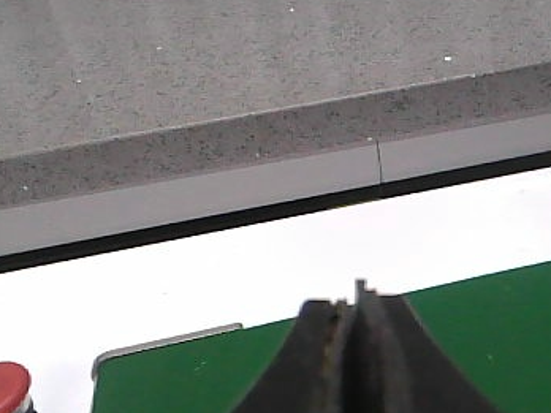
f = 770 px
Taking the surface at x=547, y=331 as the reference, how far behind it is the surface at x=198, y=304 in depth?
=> Approximately 17.3 cm
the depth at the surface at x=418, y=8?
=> Approximately 65.9 cm
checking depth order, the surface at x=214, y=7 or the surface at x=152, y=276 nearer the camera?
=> The surface at x=152, y=276
